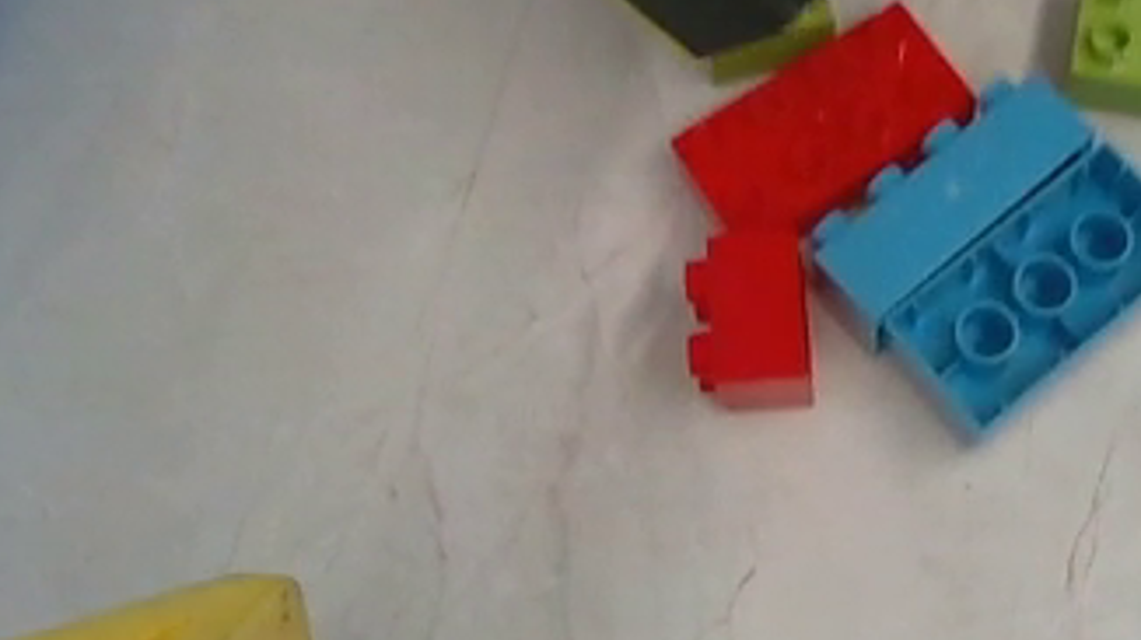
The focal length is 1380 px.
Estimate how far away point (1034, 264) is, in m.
0.291
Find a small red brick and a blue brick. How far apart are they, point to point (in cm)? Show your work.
Small red brick: at (750, 323), depth ~ 28.2 cm
Blue brick: at (1016, 278), depth ~ 28.9 cm
Difference across the image ~ 5.7 cm
Depth difference = 28.9 - 28.2 = 0.7 cm
Distance = sqrt(difference across the image**2 + depth difference**2) = sqrt(5.7**2 + 0.7**2) = 5.7 cm
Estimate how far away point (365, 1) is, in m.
0.356
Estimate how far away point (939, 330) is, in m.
0.294
